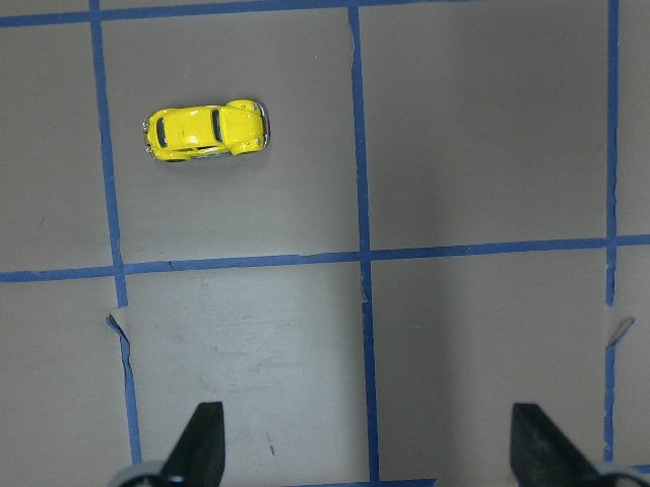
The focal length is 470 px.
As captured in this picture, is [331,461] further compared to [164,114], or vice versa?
[331,461]

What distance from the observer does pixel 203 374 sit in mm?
475

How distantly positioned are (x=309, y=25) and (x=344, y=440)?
1.349ft

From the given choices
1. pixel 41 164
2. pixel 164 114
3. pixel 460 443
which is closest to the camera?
pixel 164 114

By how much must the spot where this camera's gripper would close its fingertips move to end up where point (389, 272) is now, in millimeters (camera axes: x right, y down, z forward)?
(47, -29, 304)

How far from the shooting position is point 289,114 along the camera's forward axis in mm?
448

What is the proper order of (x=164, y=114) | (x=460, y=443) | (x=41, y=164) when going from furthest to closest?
(x=460, y=443)
(x=41, y=164)
(x=164, y=114)

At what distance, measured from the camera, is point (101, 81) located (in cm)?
44.5

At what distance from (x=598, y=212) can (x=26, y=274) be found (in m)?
0.565

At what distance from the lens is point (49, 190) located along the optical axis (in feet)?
1.493

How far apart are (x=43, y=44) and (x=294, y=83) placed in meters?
0.239

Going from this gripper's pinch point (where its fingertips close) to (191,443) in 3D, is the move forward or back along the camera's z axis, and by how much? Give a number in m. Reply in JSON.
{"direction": "back", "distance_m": 0.040}

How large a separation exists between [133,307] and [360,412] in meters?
0.251

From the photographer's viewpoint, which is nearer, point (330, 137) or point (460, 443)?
point (330, 137)

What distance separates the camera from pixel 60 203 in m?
0.457

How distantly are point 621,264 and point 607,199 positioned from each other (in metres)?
0.066

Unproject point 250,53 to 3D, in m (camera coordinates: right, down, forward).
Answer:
(-0.075, -0.179, 0.443)

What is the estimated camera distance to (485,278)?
18.31 inches

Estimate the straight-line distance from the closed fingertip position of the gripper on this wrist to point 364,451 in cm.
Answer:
36.1

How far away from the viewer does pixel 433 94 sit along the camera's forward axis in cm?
44.6

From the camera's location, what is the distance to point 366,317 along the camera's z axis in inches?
18.47

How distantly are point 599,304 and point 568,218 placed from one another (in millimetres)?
94

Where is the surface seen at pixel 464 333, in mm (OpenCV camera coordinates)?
(135, 91, 471)

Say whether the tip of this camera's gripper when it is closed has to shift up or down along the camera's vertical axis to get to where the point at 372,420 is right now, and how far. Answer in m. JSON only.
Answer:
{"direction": "down", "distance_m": 0.124}

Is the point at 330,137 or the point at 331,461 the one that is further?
the point at 331,461

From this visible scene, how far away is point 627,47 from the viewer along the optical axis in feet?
1.446

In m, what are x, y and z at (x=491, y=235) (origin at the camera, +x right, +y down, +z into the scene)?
(0.158, -0.007, 0.460)
